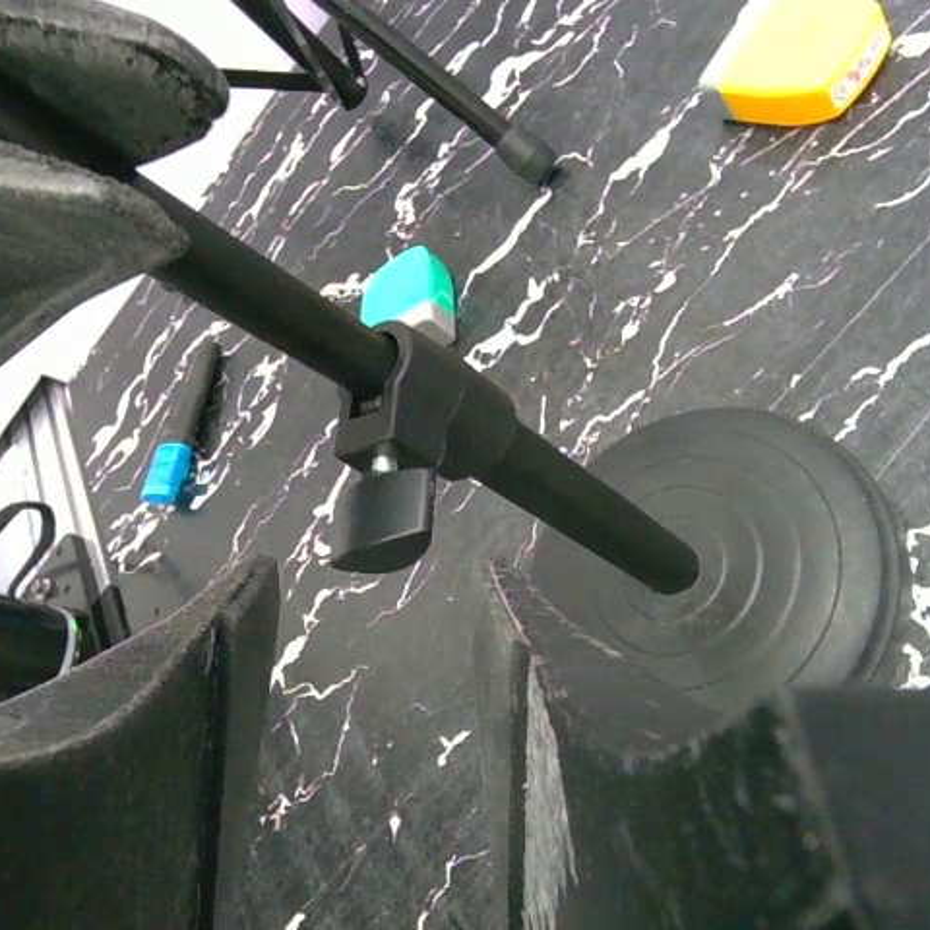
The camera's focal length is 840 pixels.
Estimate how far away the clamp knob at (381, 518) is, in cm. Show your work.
Actual size ≈ 1.8 cm
Opposite edges: (377, 573), (386, 470)
Apparent size = √((386 − 377)² + (573 − 470)²) = 103 px
Distance from the camera = focal length × actual size ÷ apparent size = 840 × 1.8 ÷ 103 = 14.7 cm
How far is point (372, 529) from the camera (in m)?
0.14
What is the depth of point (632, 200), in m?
0.34
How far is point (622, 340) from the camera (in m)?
0.31
